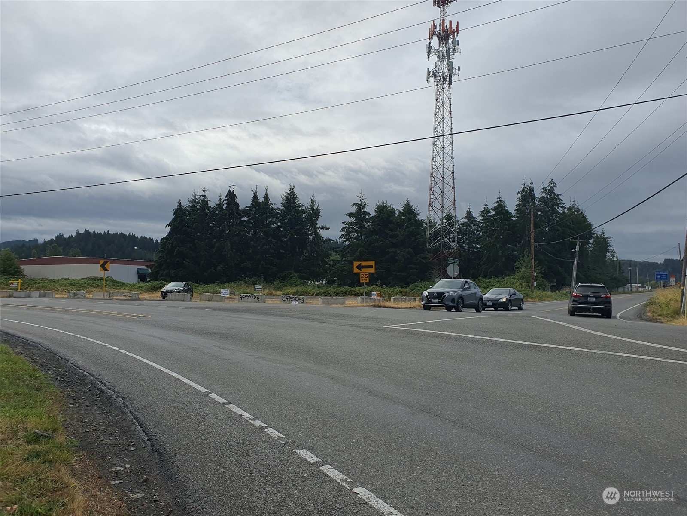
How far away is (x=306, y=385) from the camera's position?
848 cm

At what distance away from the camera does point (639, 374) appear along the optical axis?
891cm

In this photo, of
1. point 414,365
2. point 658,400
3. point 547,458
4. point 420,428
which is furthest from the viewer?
point 414,365

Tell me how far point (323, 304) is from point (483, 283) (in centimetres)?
3665

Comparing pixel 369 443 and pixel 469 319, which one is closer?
pixel 369 443

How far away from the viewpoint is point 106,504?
429 centimetres

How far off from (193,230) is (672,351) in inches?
2833

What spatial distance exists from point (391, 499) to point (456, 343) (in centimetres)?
896

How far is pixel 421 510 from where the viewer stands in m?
4.02

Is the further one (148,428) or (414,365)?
(414,365)

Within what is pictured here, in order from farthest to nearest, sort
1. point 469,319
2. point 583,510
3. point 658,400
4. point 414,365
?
point 469,319 > point 414,365 > point 658,400 > point 583,510

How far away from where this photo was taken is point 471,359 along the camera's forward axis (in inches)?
416

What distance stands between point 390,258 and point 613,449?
67.4 meters

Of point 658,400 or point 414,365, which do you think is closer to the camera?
point 658,400

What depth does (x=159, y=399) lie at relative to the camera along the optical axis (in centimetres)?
789

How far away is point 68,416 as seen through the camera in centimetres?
714

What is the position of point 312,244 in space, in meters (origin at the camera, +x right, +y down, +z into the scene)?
(-4.73, -2.12, 79.88)

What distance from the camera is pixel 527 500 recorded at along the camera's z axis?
13.6 feet

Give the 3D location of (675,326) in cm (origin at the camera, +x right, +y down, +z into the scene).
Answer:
(1128, 233, 1789)

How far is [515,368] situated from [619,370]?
1.77 m

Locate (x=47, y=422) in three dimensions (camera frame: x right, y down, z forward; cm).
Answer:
(-348, 193, 618)

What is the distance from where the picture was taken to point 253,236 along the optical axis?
256 ft

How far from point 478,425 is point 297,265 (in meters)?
72.2
